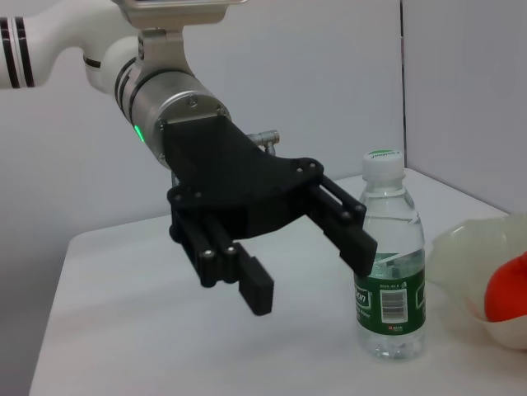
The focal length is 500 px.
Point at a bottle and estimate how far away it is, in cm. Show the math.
Pixel: (389, 296)
Edge pixels: (387, 150), (391, 359)
Size in pixels = √((391 − 387)² + (359 − 150)²) = 209 px
True size ≈ 18.0 cm
Depth = focal length × true size / size in pixels = 500 × 18.0 / 209 = 43.1 cm
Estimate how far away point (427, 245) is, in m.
0.623
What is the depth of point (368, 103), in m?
0.871
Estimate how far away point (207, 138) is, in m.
0.330
